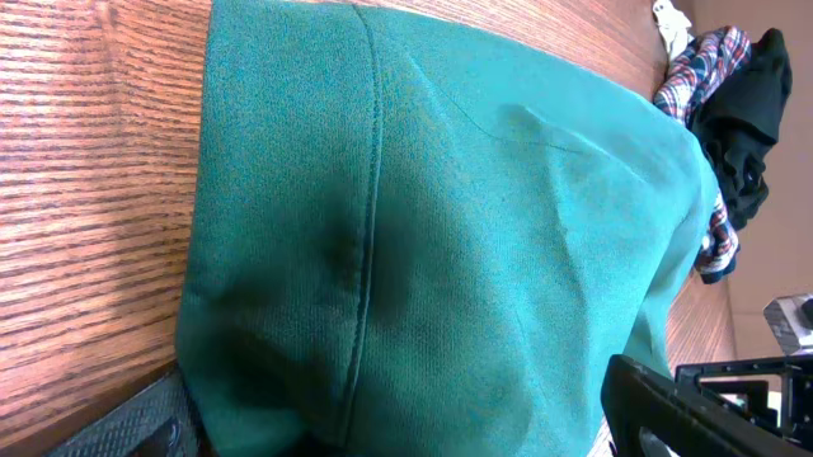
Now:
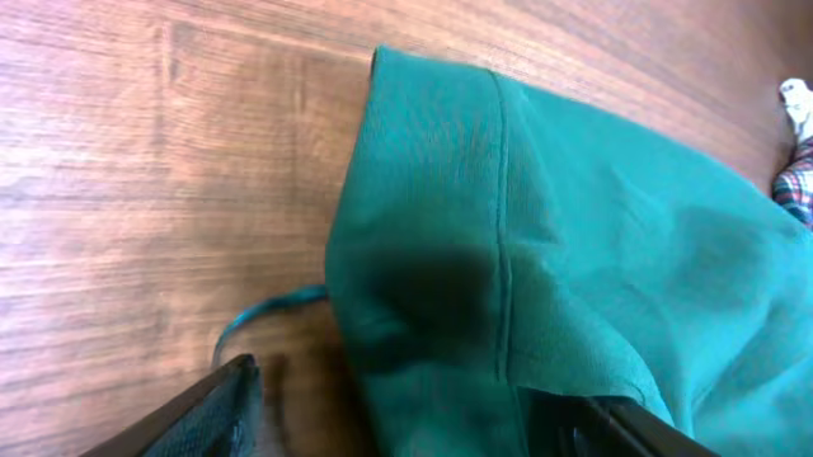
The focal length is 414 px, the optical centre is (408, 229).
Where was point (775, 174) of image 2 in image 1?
[655, 90]
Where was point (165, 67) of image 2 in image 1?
out of view
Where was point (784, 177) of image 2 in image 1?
[662, 92]
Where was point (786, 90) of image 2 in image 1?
[658, 10]
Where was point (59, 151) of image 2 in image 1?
out of view
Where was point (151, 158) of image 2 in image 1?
out of view
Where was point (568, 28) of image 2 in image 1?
out of view
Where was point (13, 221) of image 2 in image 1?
out of view
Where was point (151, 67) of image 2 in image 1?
out of view
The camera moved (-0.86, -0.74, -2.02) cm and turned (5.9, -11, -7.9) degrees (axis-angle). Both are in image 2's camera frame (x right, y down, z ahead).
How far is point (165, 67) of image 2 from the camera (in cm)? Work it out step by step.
Match in image 1: out of view, so can't triangulate
Depth ≈ 10.7 cm
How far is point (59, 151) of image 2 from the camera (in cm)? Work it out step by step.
Match in image 1: out of view, so can't triangulate
Depth ≈ 9.4 cm
